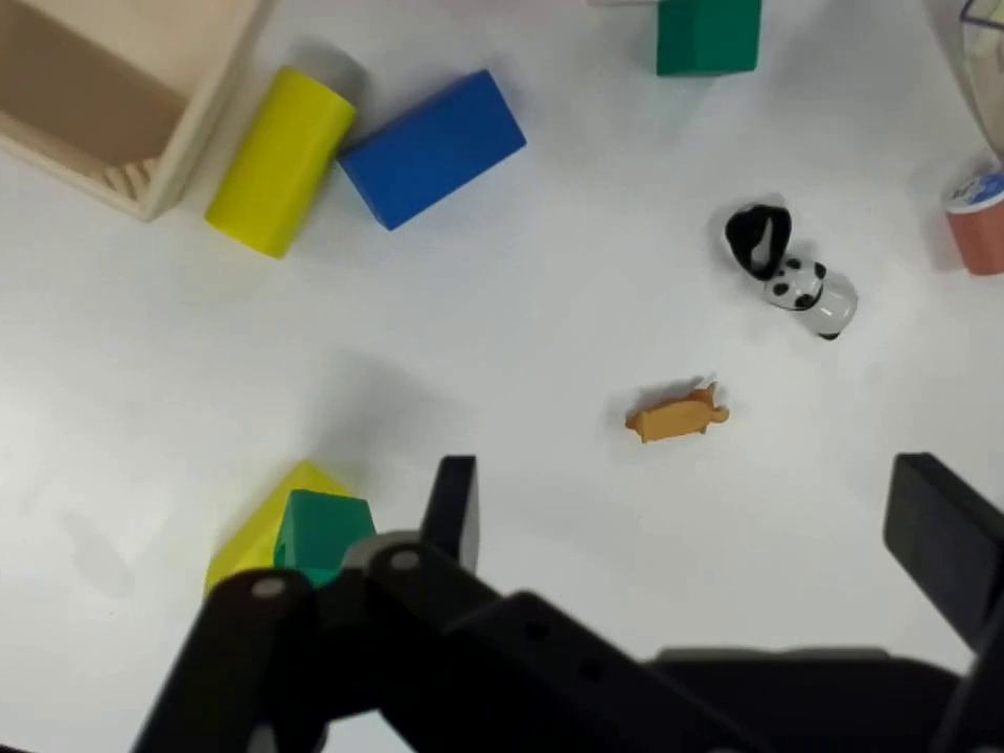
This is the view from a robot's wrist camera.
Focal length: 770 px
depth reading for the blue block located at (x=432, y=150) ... 269 mm.
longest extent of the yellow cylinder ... 60 mm.
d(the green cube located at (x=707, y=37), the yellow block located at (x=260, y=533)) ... 254 mm.
